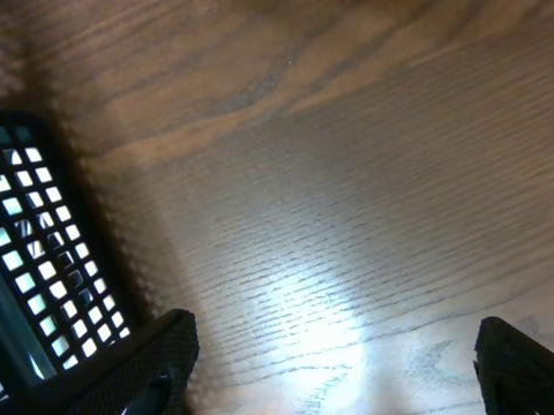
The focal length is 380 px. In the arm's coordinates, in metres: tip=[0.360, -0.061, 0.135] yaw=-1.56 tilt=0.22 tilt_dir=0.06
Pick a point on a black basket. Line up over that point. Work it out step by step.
Black basket: pixel (51, 304)
Where the gripper would land: (337, 211)
Offset right in the image ≈ -0.146 m
Offset up in the image ≈ -0.035 m
Image right, in the arm's axes = (cos(yaw), sin(yaw)) = (cos(-1.56), sin(-1.56)) = (0.011, -1.000)
Image up, in the arm's axes = (-sin(yaw), cos(yaw)) = (1.000, 0.011)
Move = offset right · image right + offset up · image up = -0.146 · (0.011, -1.000) + (-0.035) · (1.000, 0.011) = (-0.037, 0.146) m
New position = tip + move = (0.360, -0.061) + (-0.037, 0.146) = (0.323, 0.085) m
Distance to move = √((-0.037)² + 0.146²) = 0.151 m
Lined up already (within 0.02 m)? 0.151 ≥ 0.02, so no
